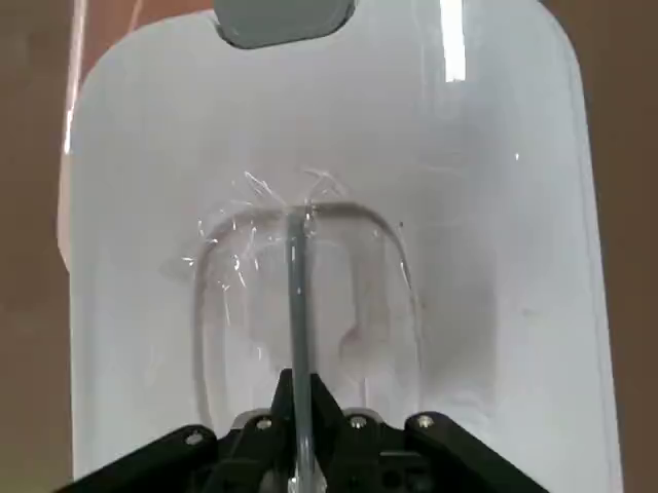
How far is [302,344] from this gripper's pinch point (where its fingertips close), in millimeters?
34

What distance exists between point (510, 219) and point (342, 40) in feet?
0.42

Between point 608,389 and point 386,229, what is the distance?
0.13 metres

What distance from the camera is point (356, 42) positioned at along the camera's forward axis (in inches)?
8.27

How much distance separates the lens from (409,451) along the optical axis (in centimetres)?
9.8

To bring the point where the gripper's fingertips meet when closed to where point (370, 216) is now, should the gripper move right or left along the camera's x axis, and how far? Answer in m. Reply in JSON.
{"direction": "right", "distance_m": 0.030}

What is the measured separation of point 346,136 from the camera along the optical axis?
8.32 inches

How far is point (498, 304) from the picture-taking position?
0.19m

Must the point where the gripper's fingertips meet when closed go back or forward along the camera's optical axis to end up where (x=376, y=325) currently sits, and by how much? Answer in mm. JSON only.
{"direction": "forward", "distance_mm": 48}

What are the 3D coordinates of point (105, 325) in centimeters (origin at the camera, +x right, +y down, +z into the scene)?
(-12.4, 4.2, 21.8)

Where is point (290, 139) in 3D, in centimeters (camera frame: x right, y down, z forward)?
(-2.2, -5.9, 21.6)

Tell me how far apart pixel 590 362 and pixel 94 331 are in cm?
25.3

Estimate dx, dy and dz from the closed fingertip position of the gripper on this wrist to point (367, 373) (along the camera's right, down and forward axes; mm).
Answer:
(27, 9, 45)

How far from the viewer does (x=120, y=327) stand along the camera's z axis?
0.720 ft

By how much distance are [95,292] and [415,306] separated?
0.571ft

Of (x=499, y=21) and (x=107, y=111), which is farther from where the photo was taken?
(x=107, y=111)

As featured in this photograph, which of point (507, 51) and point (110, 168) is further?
point (110, 168)

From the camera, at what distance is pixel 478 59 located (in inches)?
7.76

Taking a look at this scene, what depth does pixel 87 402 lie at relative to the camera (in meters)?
0.21

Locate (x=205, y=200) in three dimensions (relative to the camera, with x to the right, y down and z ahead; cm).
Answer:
(-7.0, -2.7, 22.3)

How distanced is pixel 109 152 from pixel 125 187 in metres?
0.02

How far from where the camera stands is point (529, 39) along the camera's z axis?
191 mm

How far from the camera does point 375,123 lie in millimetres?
210

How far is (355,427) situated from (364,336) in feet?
0.32
